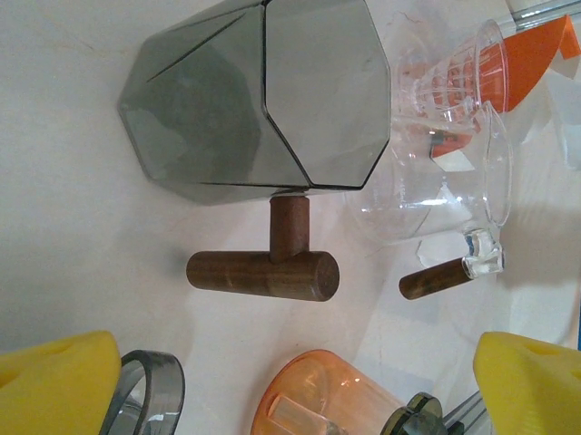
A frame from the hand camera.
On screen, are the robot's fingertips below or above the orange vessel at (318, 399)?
The robot's fingertips appear above the orange vessel at (318, 399) in the camera image.
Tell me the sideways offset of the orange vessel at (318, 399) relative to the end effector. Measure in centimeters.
1.9 cm to the right, roughly.
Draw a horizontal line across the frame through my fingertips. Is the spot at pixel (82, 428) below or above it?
The spot at pixel (82, 428) appears below the fingertips in the frame.
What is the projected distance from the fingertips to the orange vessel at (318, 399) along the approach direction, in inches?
4.8 in.
